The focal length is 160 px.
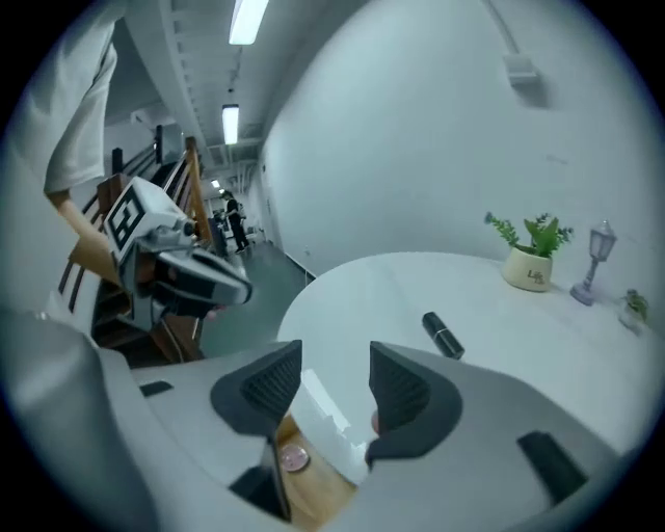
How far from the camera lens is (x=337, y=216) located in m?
1.093

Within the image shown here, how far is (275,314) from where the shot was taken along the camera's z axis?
1404 millimetres

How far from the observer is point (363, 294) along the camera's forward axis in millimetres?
300

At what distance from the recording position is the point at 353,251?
1.042 metres

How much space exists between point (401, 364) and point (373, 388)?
0.147ft

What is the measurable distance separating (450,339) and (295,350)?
175mm

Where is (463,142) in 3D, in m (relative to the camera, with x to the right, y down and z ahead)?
(0.408, -0.399, 0.343)

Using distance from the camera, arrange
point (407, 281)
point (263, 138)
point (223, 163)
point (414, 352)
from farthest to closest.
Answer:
point (223, 163), point (263, 138), point (407, 281), point (414, 352)

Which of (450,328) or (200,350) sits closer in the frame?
(450,328)

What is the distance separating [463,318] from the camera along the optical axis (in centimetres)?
20.1

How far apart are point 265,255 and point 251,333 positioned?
7.239ft

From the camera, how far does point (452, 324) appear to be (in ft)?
0.644

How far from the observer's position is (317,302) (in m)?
0.289

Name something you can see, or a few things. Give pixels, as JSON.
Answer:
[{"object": "drawer", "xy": [318, 488]}]

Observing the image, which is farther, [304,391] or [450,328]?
[450,328]

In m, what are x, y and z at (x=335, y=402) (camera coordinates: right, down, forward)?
(-0.002, 0.136, 0.128)

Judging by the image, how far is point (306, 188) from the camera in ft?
4.575

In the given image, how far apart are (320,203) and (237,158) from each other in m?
3.879
